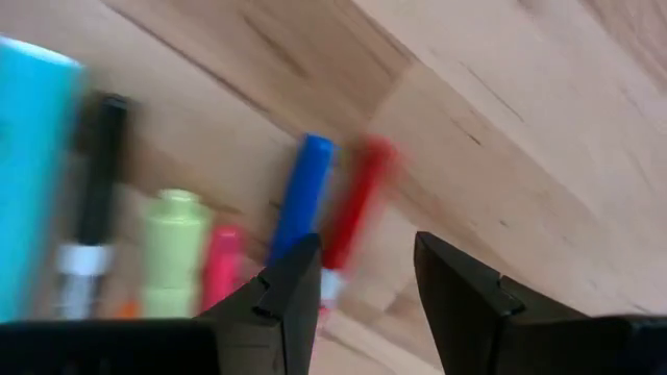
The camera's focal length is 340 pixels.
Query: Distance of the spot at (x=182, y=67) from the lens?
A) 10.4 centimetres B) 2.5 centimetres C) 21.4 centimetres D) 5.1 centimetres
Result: A) 10.4 centimetres
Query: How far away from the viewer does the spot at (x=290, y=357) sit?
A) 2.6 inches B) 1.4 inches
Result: A) 2.6 inches
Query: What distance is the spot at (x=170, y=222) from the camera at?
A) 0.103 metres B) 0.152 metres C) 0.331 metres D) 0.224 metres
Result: A) 0.103 metres
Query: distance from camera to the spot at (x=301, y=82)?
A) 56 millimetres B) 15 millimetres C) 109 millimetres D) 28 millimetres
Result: C) 109 millimetres
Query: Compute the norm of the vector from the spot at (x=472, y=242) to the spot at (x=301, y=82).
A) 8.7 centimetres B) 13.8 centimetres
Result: A) 8.7 centimetres
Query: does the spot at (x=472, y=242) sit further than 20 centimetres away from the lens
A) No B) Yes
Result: A) No
